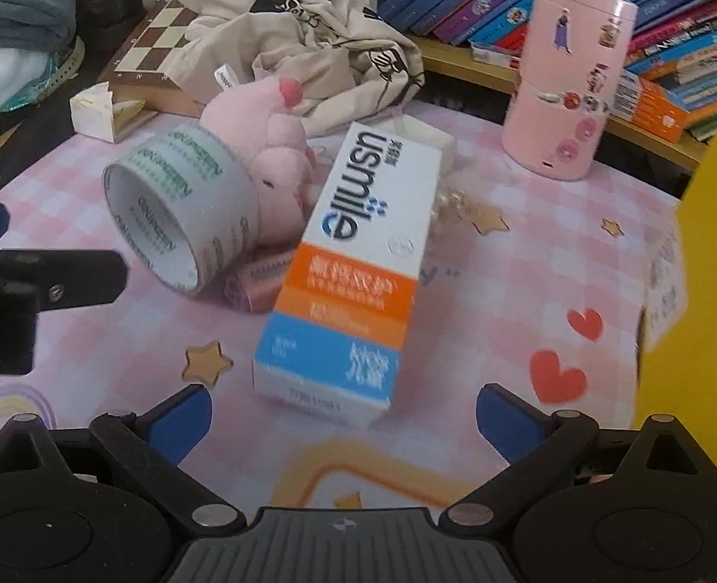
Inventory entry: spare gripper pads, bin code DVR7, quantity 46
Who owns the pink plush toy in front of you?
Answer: I can't tell from the photo who owns it.
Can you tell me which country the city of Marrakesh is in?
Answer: Marrakesh is in Morocco.
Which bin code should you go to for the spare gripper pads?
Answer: Bin DVR7
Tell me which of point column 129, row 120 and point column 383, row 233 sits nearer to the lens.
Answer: point column 383, row 233
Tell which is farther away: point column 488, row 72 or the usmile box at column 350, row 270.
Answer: point column 488, row 72
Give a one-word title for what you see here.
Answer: Clutter
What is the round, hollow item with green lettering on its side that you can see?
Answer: A roll of tape
